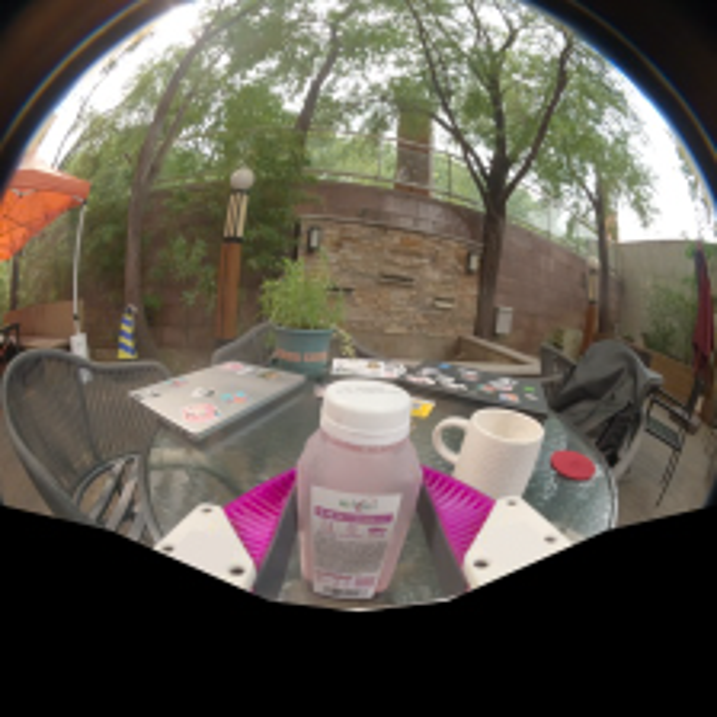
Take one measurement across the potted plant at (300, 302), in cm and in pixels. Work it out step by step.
Physical size ≈ 26.6 cm
Edge pixels: (297, 263), (307, 371)
Apparent size = √((307 − 297)² + (371 − 263)²) = 108 px
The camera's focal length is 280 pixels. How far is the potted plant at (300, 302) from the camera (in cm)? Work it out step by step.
Depth = focal length × physical size / apparent size = 280 × 26.6 / 108 = 69.0 cm
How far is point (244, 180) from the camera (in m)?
2.08
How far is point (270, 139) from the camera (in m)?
2.28
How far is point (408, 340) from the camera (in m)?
3.67
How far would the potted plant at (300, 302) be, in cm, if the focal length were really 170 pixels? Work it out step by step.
Depth = focal length × physical size / apparent size = 170 × 26.6 / 108 = 41.9 cm
